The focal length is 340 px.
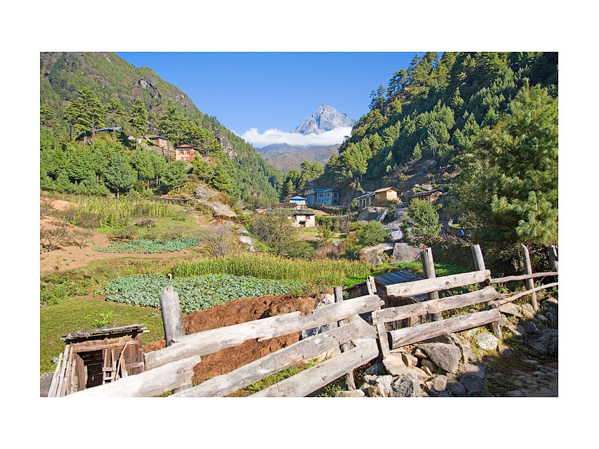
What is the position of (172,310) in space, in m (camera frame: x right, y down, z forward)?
(-1.32, 0.89, 3.53)

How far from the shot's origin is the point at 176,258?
61.6ft

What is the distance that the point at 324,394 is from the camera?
4.54 m

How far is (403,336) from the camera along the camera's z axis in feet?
16.4

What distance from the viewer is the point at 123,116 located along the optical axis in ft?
225

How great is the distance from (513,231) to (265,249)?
1679 cm

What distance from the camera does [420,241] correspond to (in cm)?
2157

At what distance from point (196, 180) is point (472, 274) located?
1770 inches

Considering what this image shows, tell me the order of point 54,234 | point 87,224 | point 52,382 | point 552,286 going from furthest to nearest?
point 87,224 > point 54,234 > point 552,286 > point 52,382

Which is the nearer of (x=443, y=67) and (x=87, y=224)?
(x=87, y=224)

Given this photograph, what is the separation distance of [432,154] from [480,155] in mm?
44080

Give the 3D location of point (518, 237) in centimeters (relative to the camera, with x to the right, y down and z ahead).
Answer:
(602, 35, 933)

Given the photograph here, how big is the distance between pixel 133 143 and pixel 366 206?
41.5 meters

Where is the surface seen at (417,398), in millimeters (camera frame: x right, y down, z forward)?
(1386, 2039, 3986)

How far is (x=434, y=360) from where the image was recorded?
474cm

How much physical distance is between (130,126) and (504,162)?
235 feet

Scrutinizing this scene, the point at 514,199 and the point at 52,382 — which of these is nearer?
the point at 52,382

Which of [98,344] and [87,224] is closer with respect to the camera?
[98,344]

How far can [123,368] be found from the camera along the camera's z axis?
16.7 feet

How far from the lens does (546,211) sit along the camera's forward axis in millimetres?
8647

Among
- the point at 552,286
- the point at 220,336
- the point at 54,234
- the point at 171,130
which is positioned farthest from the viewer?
the point at 171,130

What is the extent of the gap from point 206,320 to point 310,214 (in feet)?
113

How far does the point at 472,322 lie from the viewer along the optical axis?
576cm
